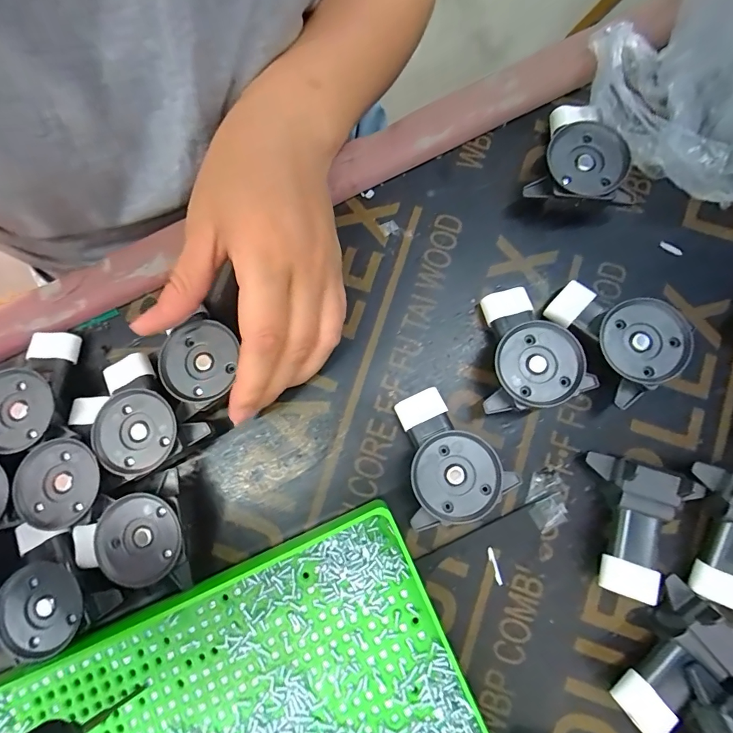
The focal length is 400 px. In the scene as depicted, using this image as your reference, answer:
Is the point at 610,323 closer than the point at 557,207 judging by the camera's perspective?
Yes

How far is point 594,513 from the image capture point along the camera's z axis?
21.7 cm

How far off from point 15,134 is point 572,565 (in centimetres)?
34.6

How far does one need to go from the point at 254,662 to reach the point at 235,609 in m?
0.027

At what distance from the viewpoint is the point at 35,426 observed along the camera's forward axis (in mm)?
210

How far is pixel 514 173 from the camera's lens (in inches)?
9.84

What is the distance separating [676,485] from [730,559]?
0.049 meters

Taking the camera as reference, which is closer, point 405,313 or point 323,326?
point 323,326

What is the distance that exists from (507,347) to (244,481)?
15.9 centimetres

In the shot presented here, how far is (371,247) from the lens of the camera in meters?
0.241

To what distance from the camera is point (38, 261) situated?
0.996ft

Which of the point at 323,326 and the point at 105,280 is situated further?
the point at 105,280

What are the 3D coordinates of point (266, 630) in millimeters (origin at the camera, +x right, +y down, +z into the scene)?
(-50, 132, 203)

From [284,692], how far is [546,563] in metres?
0.147

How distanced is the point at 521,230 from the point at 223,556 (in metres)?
0.253

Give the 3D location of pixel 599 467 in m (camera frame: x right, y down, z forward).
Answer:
(0.122, 0.053, 0.211)

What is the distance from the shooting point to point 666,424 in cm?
22.5

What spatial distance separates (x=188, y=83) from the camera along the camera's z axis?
0.197 meters

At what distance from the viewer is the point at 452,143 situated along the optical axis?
0.244m

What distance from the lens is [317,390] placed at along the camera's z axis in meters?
0.234

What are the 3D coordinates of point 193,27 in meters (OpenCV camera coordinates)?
(-0.077, -0.151, 0.180)
